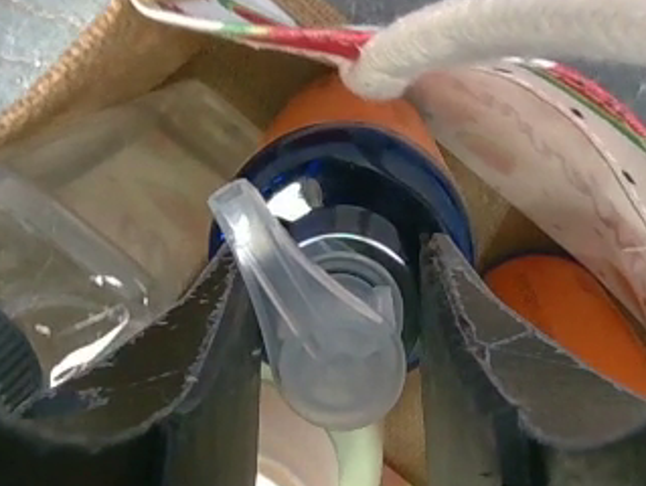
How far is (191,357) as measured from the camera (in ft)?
0.302

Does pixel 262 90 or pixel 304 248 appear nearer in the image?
pixel 304 248

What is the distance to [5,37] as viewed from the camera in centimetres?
29.6

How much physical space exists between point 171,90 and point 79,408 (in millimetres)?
198

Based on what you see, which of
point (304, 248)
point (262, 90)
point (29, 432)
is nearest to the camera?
point (29, 432)

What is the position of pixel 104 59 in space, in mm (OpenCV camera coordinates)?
(-46, -39, 167)

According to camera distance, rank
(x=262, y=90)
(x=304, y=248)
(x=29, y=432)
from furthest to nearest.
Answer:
1. (x=262, y=90)
2. (x=304, y=248)
3. (x=29, y=432)

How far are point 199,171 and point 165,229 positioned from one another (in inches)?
1.99

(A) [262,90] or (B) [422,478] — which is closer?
(B) [422,478]

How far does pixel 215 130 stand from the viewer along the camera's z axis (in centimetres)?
26.0

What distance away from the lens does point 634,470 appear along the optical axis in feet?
0.107

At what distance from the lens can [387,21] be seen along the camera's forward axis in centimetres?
28.2

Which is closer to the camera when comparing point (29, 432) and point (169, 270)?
point (29, 432)

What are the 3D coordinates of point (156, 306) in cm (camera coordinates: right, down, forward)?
(-3.1, 1.1, 14.9)

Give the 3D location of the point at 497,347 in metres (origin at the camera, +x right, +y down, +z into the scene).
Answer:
(0.021, 0.012, 0.094)

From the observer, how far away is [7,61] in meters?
0.299

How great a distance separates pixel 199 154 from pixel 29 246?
0.090 m

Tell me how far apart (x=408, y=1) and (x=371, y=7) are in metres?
0.013

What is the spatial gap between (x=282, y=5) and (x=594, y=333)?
0.500ft

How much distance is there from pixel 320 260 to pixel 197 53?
166mm

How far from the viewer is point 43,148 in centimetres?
16.0

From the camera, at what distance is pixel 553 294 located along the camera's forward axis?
0.863ft

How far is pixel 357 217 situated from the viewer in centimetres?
14.9
